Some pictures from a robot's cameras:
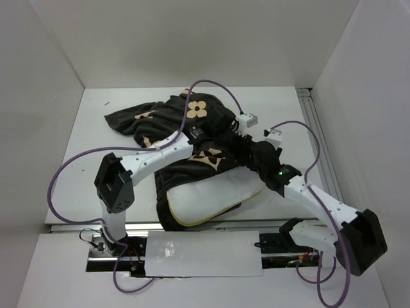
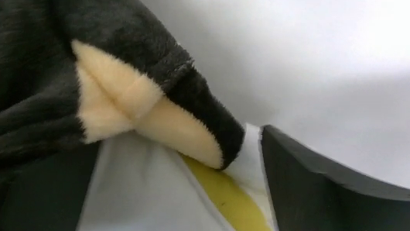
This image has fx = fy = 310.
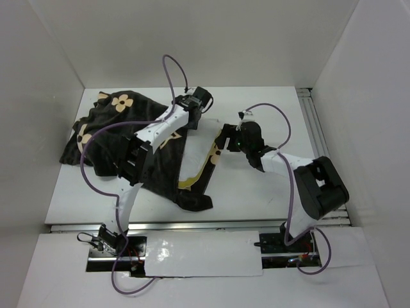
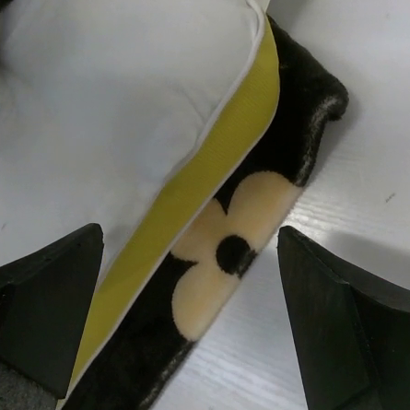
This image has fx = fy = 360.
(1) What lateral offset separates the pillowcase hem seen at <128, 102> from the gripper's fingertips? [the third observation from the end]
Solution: left 0.019 meters
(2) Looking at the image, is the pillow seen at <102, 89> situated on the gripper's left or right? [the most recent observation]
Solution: left
